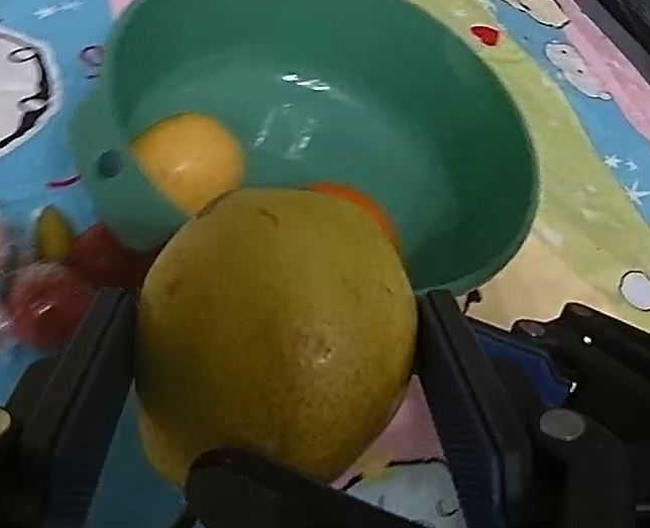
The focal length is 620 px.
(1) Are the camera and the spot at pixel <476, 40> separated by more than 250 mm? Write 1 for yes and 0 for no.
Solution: 1
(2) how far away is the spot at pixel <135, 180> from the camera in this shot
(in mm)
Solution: 205
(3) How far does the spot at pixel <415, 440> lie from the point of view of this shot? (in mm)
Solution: 265
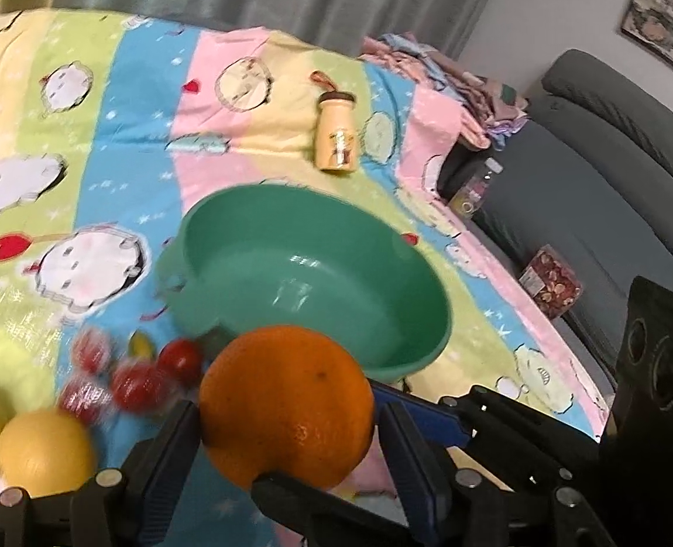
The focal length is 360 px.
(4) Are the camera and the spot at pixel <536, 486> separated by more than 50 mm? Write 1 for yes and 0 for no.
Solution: 1
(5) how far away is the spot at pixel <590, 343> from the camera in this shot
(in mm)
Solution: 625
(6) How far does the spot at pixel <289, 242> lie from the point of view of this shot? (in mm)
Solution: 340
